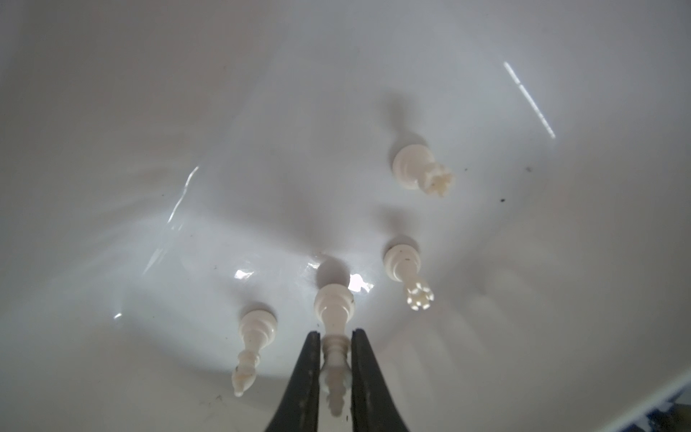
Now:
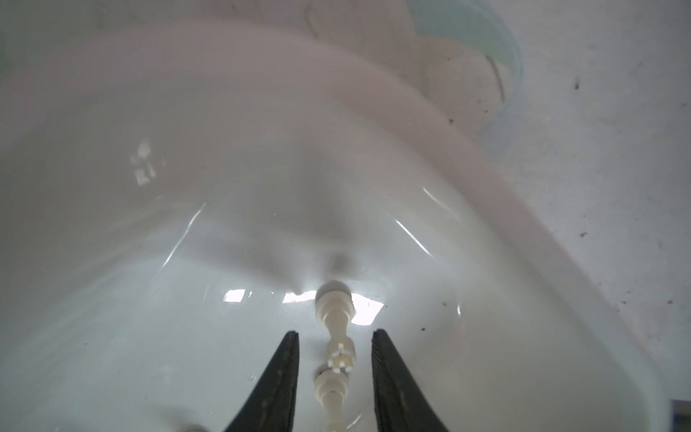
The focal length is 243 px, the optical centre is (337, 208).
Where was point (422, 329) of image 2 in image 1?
[501, 201]
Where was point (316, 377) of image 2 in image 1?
[386, 252]
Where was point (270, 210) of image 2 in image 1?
[351, 40]
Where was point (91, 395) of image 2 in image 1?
[163, 262]
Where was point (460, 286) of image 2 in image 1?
[548, 145]
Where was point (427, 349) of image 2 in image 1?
[504, 225]
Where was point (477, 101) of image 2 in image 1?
out of view
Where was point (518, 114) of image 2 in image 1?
out of view
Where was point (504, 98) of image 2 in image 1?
out of view
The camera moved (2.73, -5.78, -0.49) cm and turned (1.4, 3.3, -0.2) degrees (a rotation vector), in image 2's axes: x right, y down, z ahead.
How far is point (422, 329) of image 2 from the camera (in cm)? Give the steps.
In image 1: (501, 201)
Lens distortion: small
Corrected for the turn = (501, 201) rotated by (-1.4, -3.3, 0.2) degrees = (481, 208)
Shift in y = 208 - 329 = -121 px
Pixels from centre = 208 - 208 = 0 px
Depth = (focal length * move down - pixels from centre * move ahead) / shift = (243 * (-5.78) - 0 * (-0.49)) / (-121) = (-1404.54 - 0) / (-121) = -1404.54 / (-121) = 11.6 cm
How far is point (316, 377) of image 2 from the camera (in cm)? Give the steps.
In image 1: (386, 252)
Lens distortion: small, but non-square pixels can throw off triangulation
Depth: about 12.7 cm
